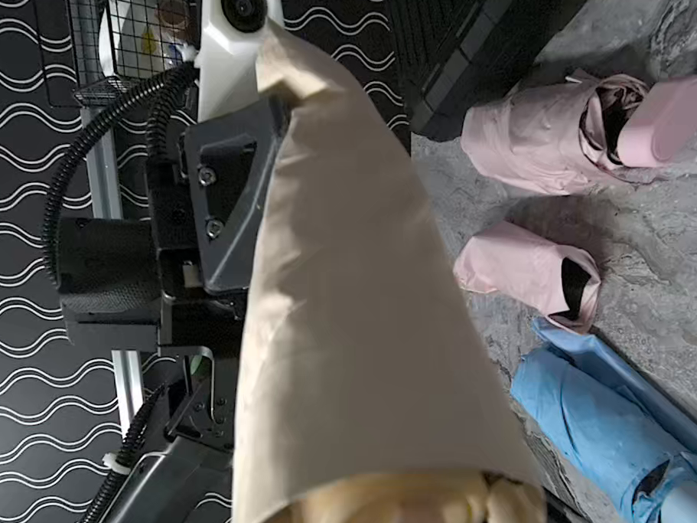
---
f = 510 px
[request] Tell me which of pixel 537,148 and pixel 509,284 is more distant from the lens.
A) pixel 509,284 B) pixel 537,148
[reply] A
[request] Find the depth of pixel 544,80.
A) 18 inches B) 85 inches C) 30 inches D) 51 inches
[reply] A
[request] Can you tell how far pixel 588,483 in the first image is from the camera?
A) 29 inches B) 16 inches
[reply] B
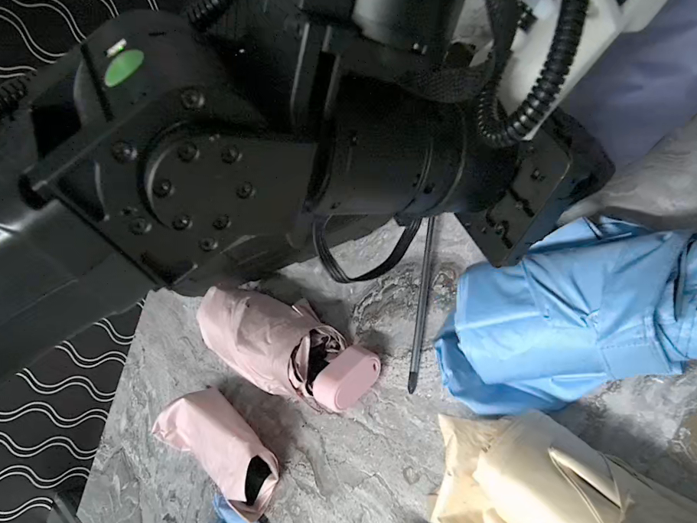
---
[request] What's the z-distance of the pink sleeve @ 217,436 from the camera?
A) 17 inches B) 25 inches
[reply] A
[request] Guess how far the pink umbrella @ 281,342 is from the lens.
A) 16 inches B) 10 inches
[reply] A
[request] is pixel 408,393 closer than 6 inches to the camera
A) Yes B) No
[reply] B
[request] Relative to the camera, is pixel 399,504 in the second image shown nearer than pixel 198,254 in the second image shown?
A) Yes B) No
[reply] B
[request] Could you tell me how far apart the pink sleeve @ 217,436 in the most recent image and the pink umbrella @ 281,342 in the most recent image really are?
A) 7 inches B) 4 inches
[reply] B
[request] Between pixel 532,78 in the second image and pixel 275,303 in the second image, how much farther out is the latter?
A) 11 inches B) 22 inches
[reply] A
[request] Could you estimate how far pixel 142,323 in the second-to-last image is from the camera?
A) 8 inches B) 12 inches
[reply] B
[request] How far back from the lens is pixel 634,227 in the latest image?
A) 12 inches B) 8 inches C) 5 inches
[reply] A
